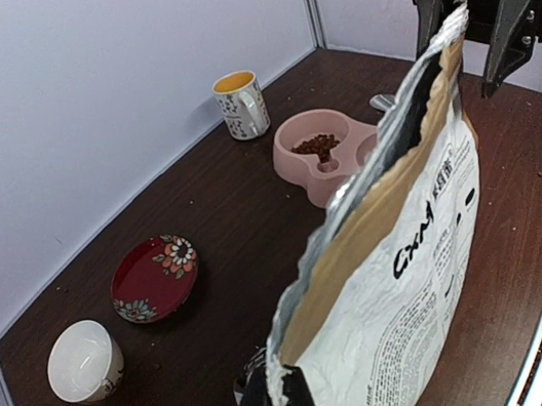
1. Which object lies further away from the lens, the spot at (529, 154) or the spot at (184, 184)?
The spot at (184, 184)
2. Which object lies further away from the lens, the spot at (32, 359) or the spot at (186, 380)?
The spot at (32, 359)
3. Which object lies further away from the lens, the spot at (128, 137) or the spot at (15, 13)?
The spot at (128, 137)
4. Estimate how far the spot at (199, 365) lies from the spot at (128, 137) in the physical scene.
Approximately 18.3 inches
5. how far away is the spot at (199, 365) from the camera in this shot
Approximately 15.8 inches
